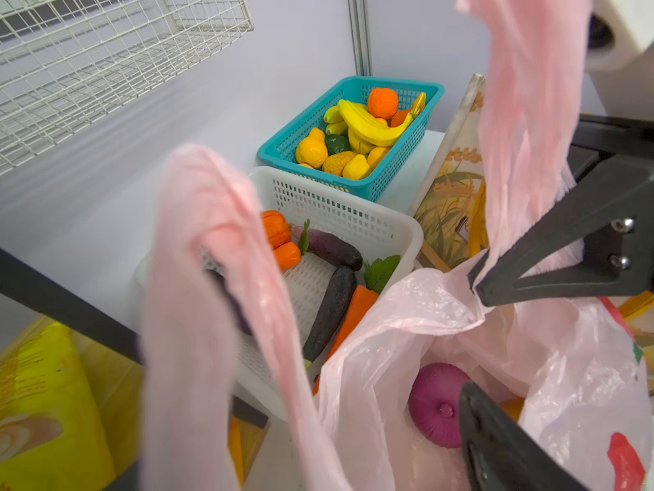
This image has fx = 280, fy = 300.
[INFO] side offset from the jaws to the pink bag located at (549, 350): Right by 4 inches
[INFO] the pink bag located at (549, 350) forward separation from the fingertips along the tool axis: 2 inches
